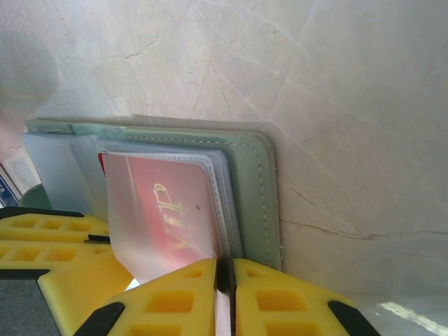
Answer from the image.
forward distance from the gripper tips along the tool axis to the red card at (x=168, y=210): 0.010 m.
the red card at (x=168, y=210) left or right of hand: Left.
